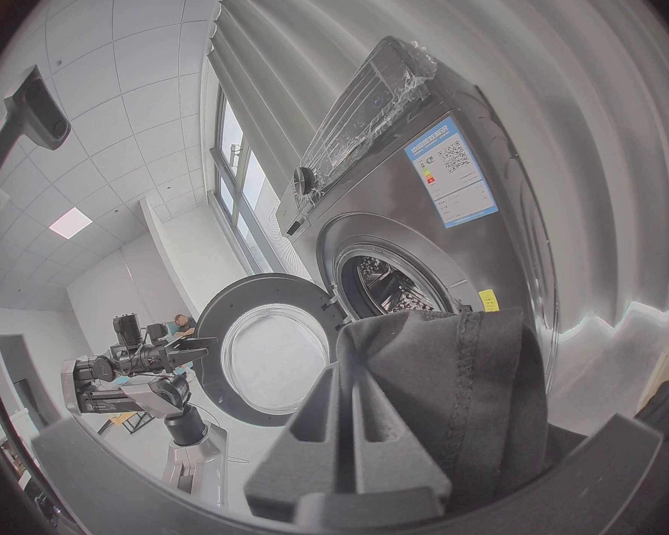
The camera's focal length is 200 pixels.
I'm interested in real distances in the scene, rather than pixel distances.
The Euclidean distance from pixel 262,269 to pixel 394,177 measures 390.2 centimeters.
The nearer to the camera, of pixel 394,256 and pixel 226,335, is pixel 394,256.
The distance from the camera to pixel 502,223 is 16.1 centimeters.
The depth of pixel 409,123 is 17.8 centimeters.
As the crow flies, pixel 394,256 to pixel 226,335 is 45.0 centimeters.
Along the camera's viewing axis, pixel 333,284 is 58.6 centimeters out.
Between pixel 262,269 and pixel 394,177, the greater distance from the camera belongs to pixel 262,269.
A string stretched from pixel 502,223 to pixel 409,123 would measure 14.9 centimeters.
